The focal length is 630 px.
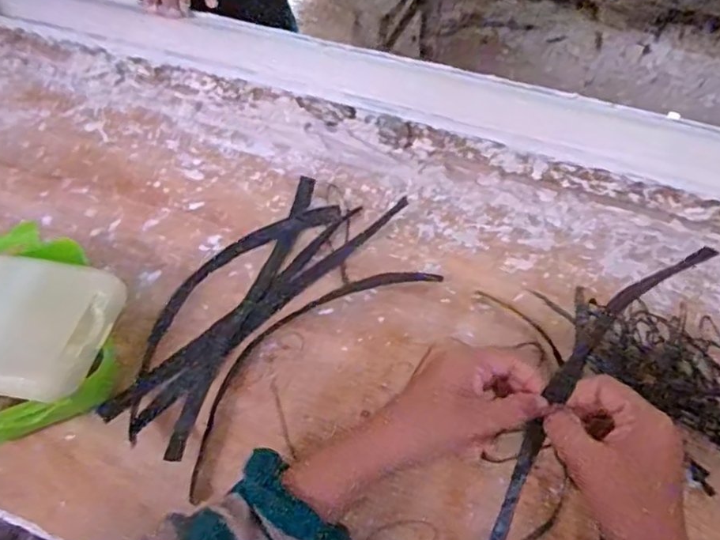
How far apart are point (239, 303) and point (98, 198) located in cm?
21.1

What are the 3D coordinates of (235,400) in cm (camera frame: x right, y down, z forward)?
(-9.9, 10.4, 49.5)

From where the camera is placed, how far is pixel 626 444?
14.47 inches

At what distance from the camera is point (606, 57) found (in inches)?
87.23

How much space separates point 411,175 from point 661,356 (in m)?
0.302

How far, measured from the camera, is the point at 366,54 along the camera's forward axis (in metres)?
0.741

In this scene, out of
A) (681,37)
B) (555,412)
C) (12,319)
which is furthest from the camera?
(681,37)

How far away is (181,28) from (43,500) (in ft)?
1.814

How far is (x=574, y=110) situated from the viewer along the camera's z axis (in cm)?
66.8

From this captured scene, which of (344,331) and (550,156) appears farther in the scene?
(550,156)

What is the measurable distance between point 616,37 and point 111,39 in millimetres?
1930

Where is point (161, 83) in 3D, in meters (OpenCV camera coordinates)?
(-0.247, -0.232, 0.788)

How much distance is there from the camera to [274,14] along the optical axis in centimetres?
110.7

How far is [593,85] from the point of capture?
7.367 feet

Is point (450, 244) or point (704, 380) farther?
point (450, 244)

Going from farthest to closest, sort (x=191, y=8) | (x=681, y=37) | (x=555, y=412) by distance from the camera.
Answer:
1. (x=681, y=37)
2. (x=191, y=8)
3. (x=555, y=412)

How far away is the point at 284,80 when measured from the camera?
2.347ft

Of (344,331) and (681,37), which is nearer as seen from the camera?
(344,331)

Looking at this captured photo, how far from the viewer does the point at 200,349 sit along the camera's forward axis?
0.529 m

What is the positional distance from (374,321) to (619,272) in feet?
0.778

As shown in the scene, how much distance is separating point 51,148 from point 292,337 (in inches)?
15.06

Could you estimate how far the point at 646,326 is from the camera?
51.2 cm

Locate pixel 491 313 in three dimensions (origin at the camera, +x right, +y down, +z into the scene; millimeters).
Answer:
(116, 39, 550)
